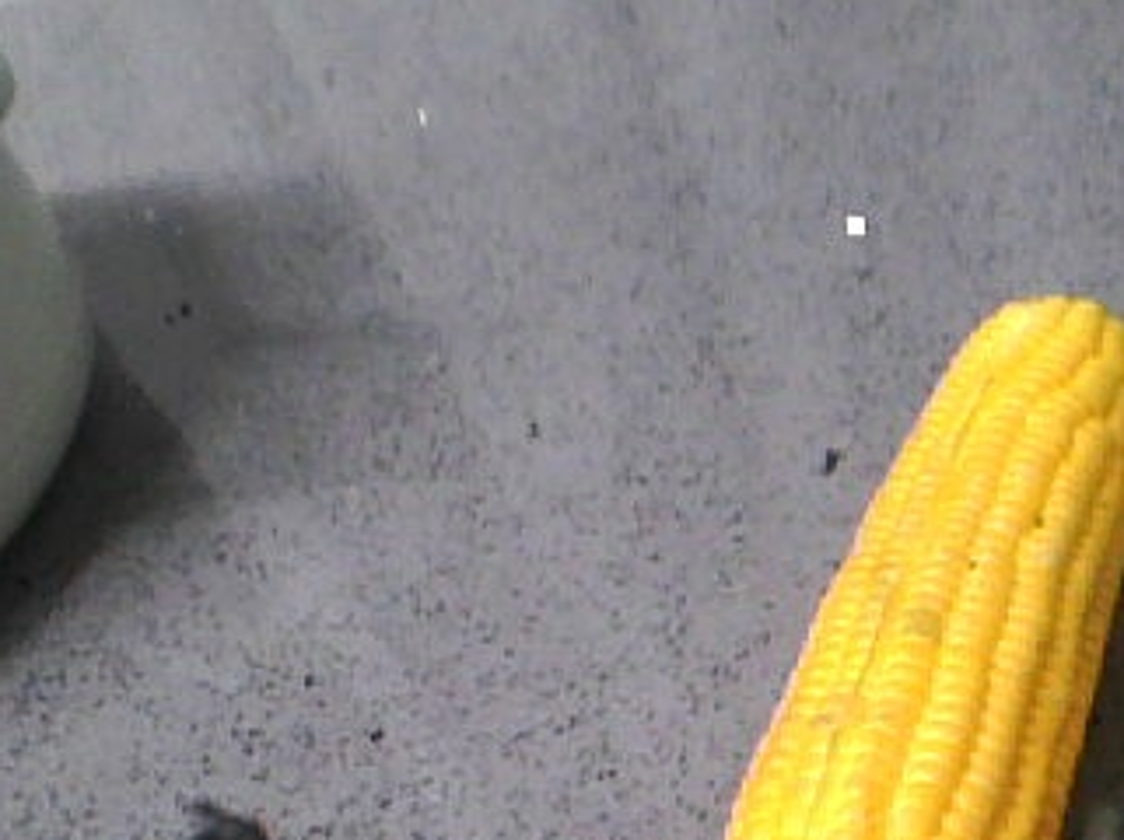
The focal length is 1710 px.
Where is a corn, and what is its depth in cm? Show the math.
Position in the image: (894, 824)
Opposite edges: (823, 602), (1090, 699)
Size in the image = √((1090 - 823)² + (699 - 602)²) = 284 px
Actual size ≈ 4.8 cm
Distance from the camera = focal length · actual size / size in the image = 1710 · 4.8 / 284 = 28.9 cm
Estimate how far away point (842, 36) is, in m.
0.545
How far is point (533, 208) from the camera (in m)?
0.513
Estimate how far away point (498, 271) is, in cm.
49.3
